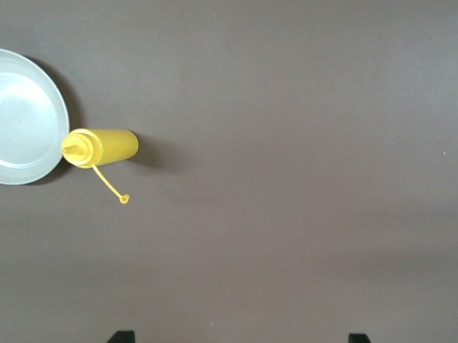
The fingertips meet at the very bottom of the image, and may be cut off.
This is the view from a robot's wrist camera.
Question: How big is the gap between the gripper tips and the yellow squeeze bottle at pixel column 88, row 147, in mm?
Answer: 359 millimetres

